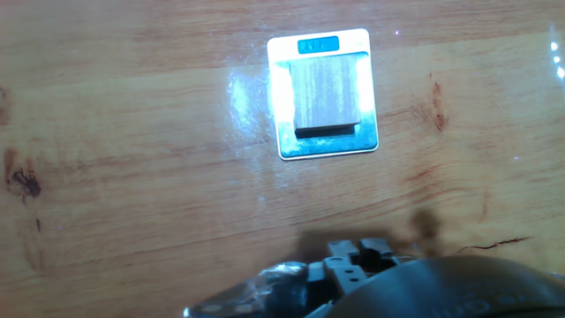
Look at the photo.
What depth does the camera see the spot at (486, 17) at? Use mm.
It's 426 mm away.
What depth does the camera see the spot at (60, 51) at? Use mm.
It's 430 mm away.
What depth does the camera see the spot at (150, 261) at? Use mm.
It's 432 mm away.
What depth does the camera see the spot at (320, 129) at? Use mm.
It's 374 mm away.
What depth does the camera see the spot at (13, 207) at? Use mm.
It's 431 mm away.
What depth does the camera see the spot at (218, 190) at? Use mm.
It's 431 mm away.
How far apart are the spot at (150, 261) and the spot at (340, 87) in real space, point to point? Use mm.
Estimated: 271 mm.
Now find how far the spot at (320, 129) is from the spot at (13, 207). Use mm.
Somewhere around 340 mm.
